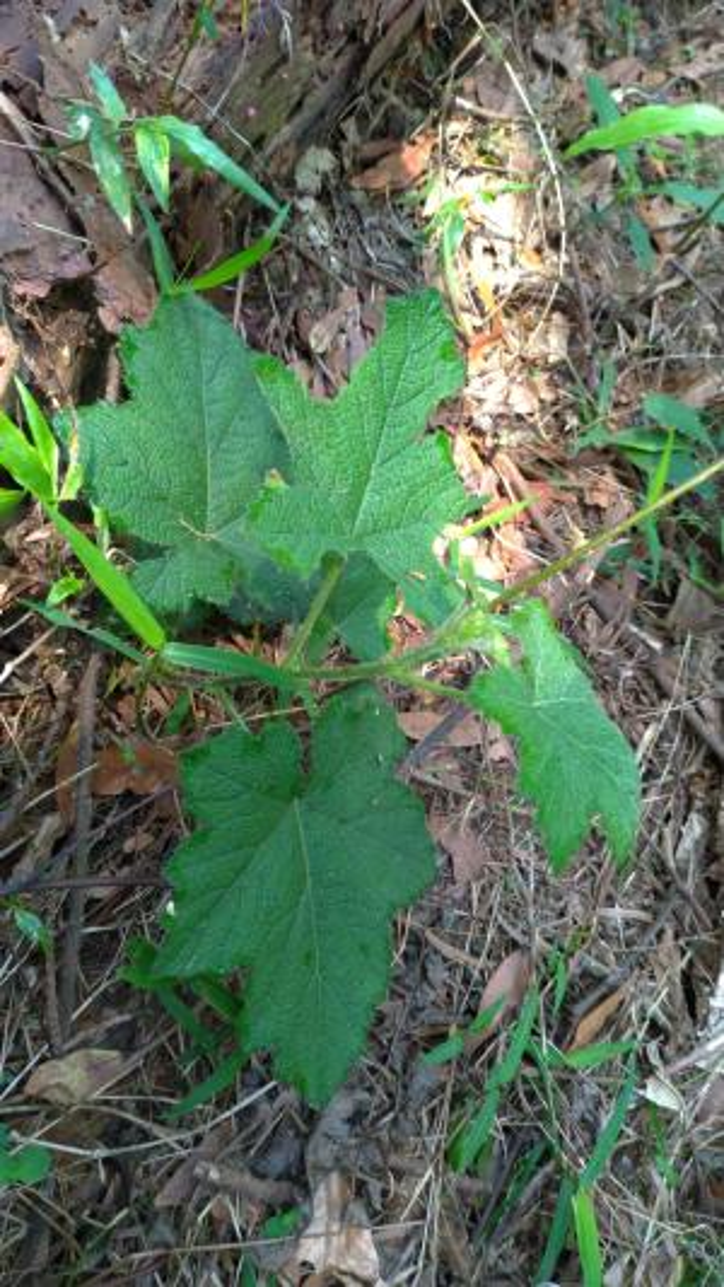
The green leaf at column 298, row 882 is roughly 89 millimetres across.
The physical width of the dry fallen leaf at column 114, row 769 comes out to 19 millimetres.
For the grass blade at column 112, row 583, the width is 10 millimetres.
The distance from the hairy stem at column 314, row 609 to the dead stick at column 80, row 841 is 125 millimetres.
